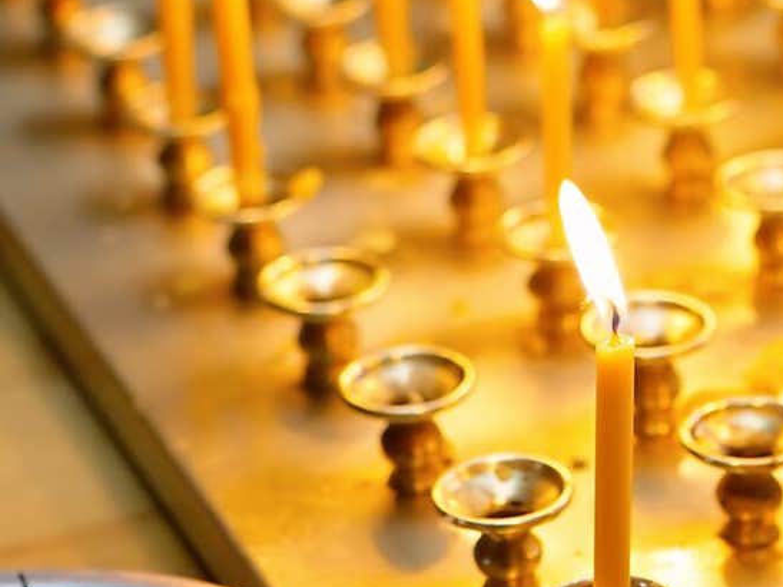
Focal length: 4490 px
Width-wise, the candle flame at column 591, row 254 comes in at 7mm.
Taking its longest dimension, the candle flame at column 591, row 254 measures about 29mm.
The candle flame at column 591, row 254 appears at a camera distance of 824mm.
